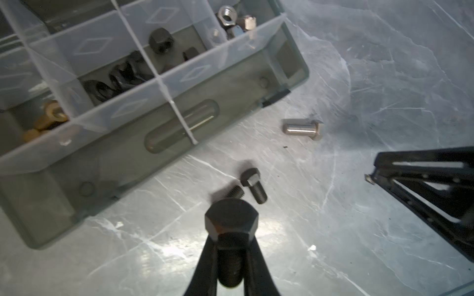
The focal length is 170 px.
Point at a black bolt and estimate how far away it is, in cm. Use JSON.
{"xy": [250, 176], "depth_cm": 19.5}
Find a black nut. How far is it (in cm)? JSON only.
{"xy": [160, 40], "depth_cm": 17.7}
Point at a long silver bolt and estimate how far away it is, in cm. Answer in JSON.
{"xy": [310, 130], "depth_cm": 22.0}
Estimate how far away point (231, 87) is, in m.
0.216
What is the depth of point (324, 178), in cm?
24.2
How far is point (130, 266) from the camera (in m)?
0.185
